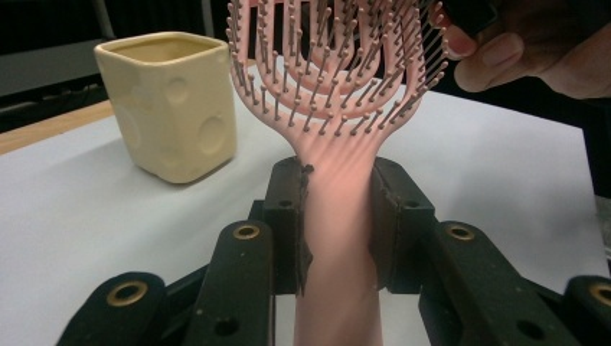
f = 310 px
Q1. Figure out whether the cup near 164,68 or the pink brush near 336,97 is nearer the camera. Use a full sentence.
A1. For the pink brush near 336,97 versus the cup near 164,68, closer to the camera is the pink brush.

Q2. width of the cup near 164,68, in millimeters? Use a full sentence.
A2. The span of the cup near 164,68 from edge to edge is 97 mm.

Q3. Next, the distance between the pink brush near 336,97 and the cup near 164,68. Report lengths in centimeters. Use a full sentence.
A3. Between the pink brush near 336,97 and the cup near 164,68, the distance is 16.8 cm.

